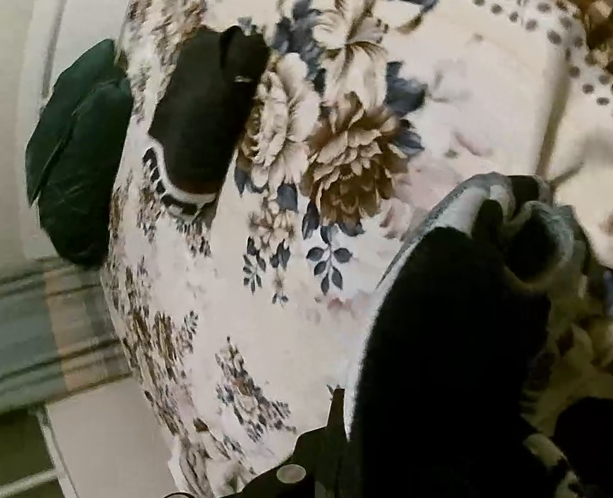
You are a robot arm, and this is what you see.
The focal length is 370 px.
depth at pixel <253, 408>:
0.696 m
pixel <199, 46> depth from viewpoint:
0.556 m
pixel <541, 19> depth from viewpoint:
0.231 m
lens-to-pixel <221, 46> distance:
0.487 m
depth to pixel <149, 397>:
1.419 m
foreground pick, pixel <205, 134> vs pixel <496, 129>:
Pixel <496, 129>
